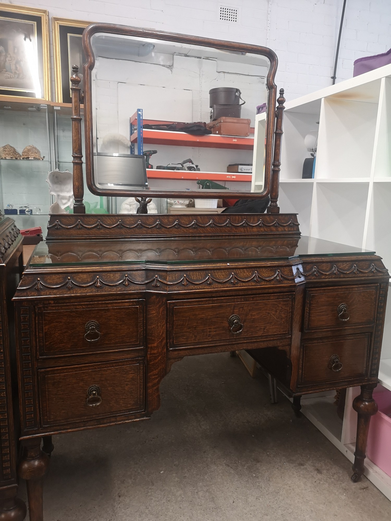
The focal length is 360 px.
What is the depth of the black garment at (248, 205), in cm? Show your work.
Edges: (223, 209), (268, 205)
Physical size: about 20.7 cm
Apparent size = sqrt((268 - 223)^2 + (209 - 205)^2) = 45 px
Depth = focal length * physical size / apparent size = 360 * 20.7 / 45 = 165.6 cm
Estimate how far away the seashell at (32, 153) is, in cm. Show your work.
Edges: (21, 156), (43, 157)
Physical size: about 16.6 cm
Apparent size = sqrt((43 - 21)^2 + (157 - 156)^2) = 22 px
Depth = focal length * physical size / apparent size = 360 * 16.6 / 22 = 271.6 cm
